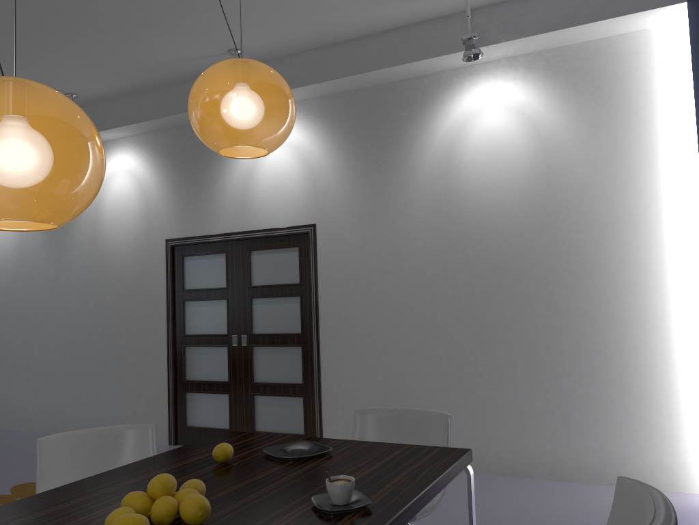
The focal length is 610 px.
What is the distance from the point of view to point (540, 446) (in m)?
4.47

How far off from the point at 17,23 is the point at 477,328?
4.16 meters

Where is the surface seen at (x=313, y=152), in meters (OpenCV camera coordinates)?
(-0.32, -0.99, 5.45)

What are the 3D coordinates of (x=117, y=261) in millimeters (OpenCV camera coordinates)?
(-2476, -11, 6468)

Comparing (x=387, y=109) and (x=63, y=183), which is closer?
(x=63, y=183)

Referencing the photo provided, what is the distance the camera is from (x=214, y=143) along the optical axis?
196cm

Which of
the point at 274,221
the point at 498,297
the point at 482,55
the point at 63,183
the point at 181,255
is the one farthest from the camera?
the point at 181,255

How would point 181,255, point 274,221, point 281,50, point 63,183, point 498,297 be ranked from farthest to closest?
point 181,255
point 274,221
point 281,50
point 498,297
point 63,183

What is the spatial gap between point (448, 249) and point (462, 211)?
12.5 inches

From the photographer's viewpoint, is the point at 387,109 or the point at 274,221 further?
the point at 274,221

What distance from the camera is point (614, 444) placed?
4.25 meters

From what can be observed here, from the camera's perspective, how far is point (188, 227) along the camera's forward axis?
6.05m

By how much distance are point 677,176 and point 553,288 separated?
112 centimetres

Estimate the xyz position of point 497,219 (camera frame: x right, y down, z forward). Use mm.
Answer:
(1149, -336, 4685)

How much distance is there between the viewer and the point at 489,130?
4745 millimetres

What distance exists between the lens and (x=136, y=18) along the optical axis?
14.7ft

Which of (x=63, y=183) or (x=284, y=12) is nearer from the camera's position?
(x=63, y=183)

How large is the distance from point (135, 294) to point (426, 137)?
136 inches

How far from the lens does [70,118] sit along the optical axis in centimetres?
122

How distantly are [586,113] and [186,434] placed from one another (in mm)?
4621

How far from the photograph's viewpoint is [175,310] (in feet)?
20.0

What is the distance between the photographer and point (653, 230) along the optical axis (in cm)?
420

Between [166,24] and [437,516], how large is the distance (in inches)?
157
